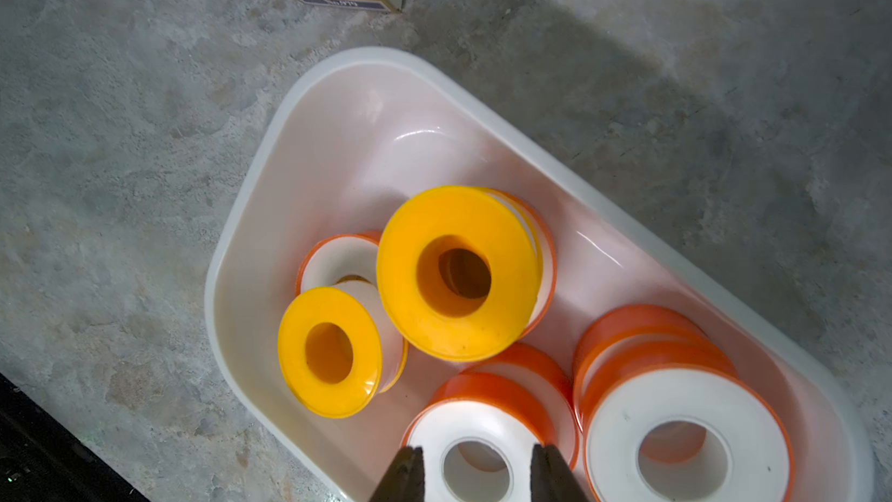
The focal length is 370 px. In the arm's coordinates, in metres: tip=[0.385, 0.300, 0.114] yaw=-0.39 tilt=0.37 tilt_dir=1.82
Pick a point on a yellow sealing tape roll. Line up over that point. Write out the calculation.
Yellow sealing tape roll: pixel (460, 319)
Spot straight below the gripper: (515, 322)
Offset right in the picture ≈ -0.014 m
Offset up in the picture ≈ 0.023 m
Picture right, in the arm's axes = (cos(yaw), sin(yaw)) = (cos(-0.39), sin(-0.39)) = (0.925, -0.380)
Picture up, in the arm's axes = (-sin(yaw), cos(yaw)) = (0.380, 0.925)
Move = offset right * picture right + offset up * picture up = -0.014 * (0.925, -0.380) + 0.023 * (0.380, 0.925) = (-0.004, 0.027) m
New position = tip + move = (0.385, 0.300) + (-0.004, 0.027) = (0.381, 0.327) m
Length of the move = sqrt((-0.004)^2 + 0.027^2) = 0.027 m
Lined up before the move (within 0.02 m)? 0.027 >= 0.02, so no
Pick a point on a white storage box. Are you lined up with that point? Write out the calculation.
White storage box: pixel (377, 132)
Spot straight below the gripper: (515, 322)
Offset right in the picture ≈ -0.073 m
Offset up in the picture ≈ 0.094 m
Picture right, in the arm's axes = (cos(yaw), sin(yaw)) = (cos(-0.39), sin(-0.39)) = (0.925, -0.380)
Picture up, in the arm's axes = (-sin(yaw), cos(yaw)) = (0.380, 0.925)
Move = offset right * picture right + offset up * picture up = -0.073 * (0.925, -0.380) + 0.094 * (0.380, 0.925) = (-0.032, 0.115) m
New position = tip + move = (0.385, 0.300) + (-0.032, 0.115) = (0.353, 0.415) m
Length of the move = sqrt((-0.032)^2 + 0.115^2) = 0.119 m
Lined up (within 0.02 m)? 0.119 >= 0.02, so no
